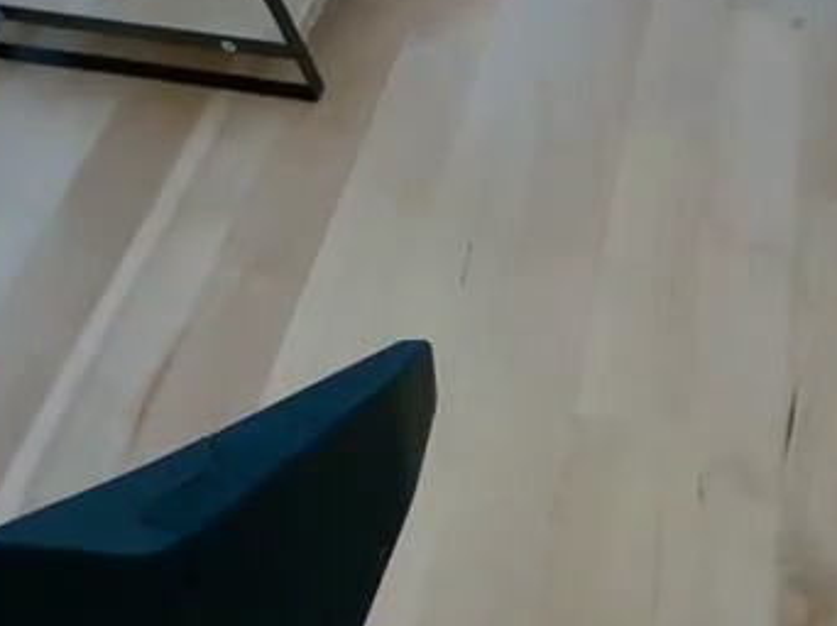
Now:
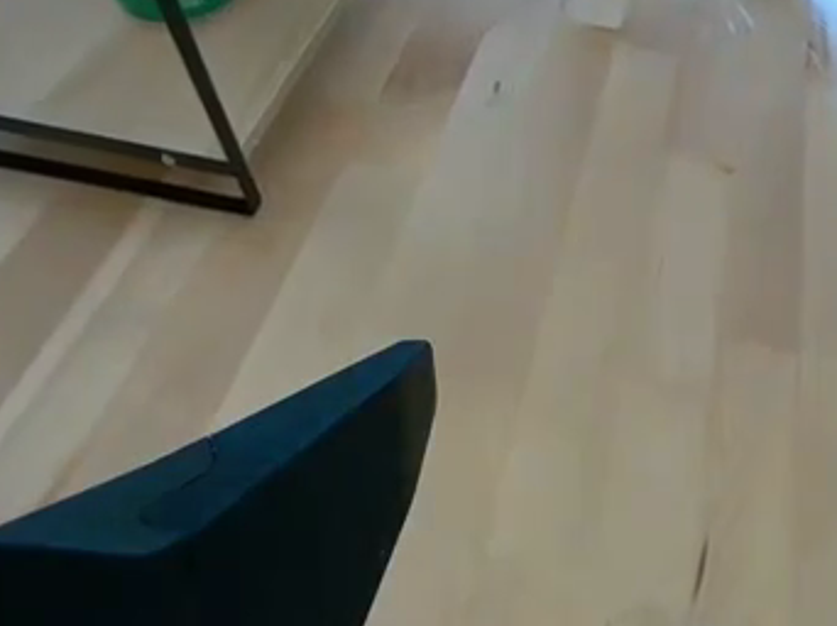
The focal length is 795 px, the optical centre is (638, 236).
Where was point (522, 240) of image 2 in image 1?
[589, 109]
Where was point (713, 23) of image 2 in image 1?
out of view
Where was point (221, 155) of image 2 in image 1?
[279, 37]
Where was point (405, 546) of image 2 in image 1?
[497, 410]
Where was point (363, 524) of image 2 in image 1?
on the gripper
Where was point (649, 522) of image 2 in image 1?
[737, 380]
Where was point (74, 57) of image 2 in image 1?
out of view
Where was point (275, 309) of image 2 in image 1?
[349, 190]
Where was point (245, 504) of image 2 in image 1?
on the gripper
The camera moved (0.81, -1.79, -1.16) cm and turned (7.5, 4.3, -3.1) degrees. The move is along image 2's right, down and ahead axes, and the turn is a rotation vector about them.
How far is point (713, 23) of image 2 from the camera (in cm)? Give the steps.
In image 1: out of view, so can't triangulate
Depth ≈ 60.8 cm
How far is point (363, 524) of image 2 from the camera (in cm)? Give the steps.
In image 1: it moves with the camera, so can't triangulate
Depth ≈ 8.6 cm
